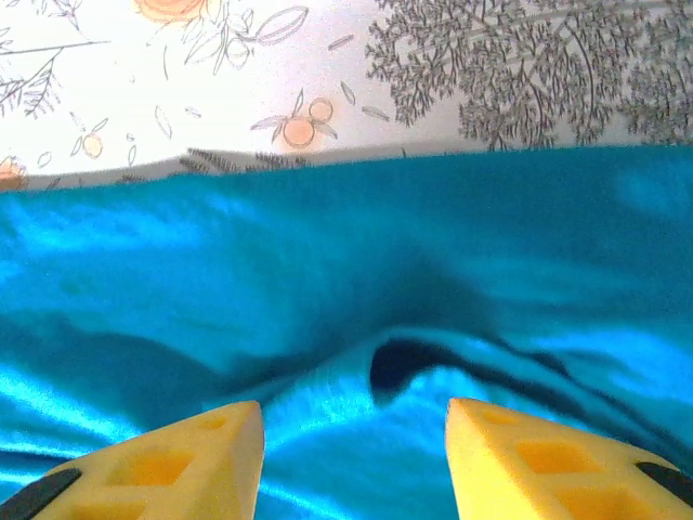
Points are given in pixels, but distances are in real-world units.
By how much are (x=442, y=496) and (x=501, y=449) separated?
93 millimetres

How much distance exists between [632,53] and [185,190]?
153 mm

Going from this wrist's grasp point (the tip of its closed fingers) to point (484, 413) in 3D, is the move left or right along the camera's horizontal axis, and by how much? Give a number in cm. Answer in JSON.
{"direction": "right", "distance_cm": 2.5}

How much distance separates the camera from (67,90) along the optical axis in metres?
0.170

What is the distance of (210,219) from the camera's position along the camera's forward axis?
0.154 meters

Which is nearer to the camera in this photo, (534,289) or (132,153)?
(534,289)

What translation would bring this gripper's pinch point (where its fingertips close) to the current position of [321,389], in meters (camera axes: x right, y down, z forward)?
(-0.009, 0.001, 0.025)

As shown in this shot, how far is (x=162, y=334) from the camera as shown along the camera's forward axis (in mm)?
171

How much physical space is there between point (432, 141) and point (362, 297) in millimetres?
59

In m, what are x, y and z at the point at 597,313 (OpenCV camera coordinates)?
(0.073, 0.016, 0.124)

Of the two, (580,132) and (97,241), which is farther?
(97,241)

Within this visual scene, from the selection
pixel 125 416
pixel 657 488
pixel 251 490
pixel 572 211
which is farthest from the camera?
pixel 125 416

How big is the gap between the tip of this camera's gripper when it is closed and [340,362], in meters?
0.026

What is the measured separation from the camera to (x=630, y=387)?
12.4 centimetres

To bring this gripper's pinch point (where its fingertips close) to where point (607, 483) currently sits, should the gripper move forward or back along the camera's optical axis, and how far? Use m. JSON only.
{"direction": "back", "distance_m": 0.035}

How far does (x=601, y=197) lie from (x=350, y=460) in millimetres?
118

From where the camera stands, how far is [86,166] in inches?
6.90

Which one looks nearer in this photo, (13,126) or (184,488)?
(184,488)

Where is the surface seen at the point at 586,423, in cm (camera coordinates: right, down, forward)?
(7.4, 5.1, 13.0)

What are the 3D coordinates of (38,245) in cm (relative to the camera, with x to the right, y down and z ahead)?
(-13.0, -0.6, 17.4)

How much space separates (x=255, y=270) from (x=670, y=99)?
145 mm

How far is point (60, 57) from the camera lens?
167 mm

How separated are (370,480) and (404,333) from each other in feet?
0.199

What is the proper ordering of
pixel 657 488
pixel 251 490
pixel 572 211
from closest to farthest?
pixel 657 488 < pixel 251 490 < pixel 572 211

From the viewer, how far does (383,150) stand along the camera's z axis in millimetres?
148

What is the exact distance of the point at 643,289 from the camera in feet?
0.401

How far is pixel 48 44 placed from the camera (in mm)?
167
